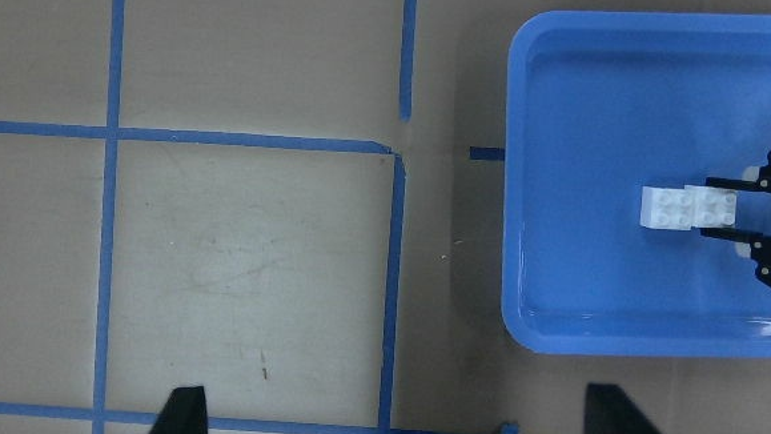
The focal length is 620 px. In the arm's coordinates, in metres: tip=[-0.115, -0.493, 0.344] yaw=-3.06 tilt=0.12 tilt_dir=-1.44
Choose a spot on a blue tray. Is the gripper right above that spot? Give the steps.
Blue tray: pixel (627, 101)
Spot straight below the gripper: (372, 242)
Error right in the picture ≈ 0.210 m
Error up in the picture ≈ 0.113 m
Picture right, in the arm's axes = (cos(yaw), sin(yaw)) = (cos(-3.06), sin(-3.06)) = (-0.997, -0.082)
Picture up, in the arm's axes = (-sin(yaw), cos(yaw)) = (0.082, -0.997)
Move = error right × picture right + error up × picture up = 0.210 × (-0.997, -0.082) + 0.113 × (0.082, -0.997) = (-0.200, -0.130) m
New position = tip + move = (-0.115, -0.493) + (-0.200, -0.130) = (-0.315, -0.623) m
Distance to move = √((-0.200)² + (-0.130)²) = 0.239 m
Lined up (within 0.02 m)? 0.239 ≥ 0.02, so no
